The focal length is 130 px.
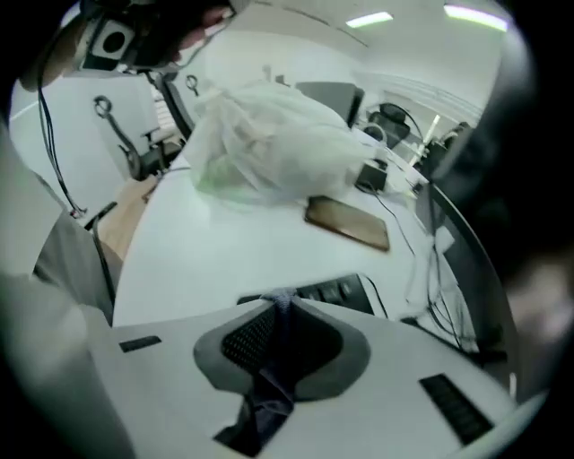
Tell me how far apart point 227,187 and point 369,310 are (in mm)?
263

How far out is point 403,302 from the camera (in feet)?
0.485

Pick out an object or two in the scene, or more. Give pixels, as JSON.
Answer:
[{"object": "cloth", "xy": [265, 398]}]

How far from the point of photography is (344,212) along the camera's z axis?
0.755 ft

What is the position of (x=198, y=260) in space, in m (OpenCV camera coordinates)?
(-0.110, 0.036, 0.150)

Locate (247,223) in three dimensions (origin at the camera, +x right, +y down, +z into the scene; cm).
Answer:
(-5.8, -1.2, 19.4)

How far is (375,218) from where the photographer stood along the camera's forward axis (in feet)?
0.772

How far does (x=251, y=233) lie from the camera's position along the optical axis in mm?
185

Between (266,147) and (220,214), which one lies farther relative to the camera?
(220,214)

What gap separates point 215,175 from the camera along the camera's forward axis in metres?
0.198

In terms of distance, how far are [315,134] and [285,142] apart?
0.142 ft

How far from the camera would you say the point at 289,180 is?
0.202 meters

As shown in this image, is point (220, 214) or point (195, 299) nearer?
point (195, 299)

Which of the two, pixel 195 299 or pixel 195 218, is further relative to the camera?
pixel 195 218

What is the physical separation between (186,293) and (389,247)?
1.013 feet

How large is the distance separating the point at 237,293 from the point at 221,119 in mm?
237

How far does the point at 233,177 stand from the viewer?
0.201 metres

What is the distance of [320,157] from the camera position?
0.583ft
